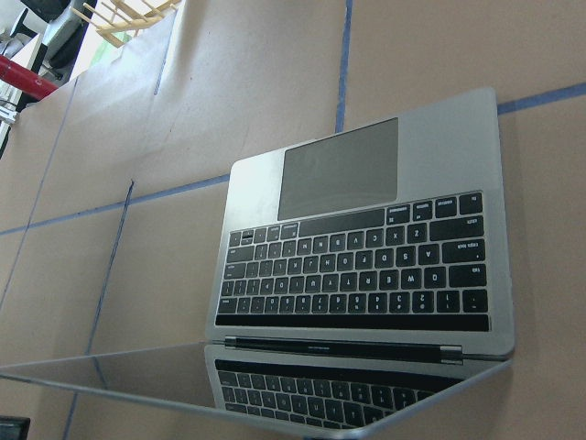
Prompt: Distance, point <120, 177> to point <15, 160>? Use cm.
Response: ~64.1 centimetres.

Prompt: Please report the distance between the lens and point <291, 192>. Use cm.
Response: ~45.5 centimetres.

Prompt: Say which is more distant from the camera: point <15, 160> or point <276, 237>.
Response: Point <15, 160>.

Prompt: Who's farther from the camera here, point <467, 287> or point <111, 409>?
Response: Point <111, 409>.

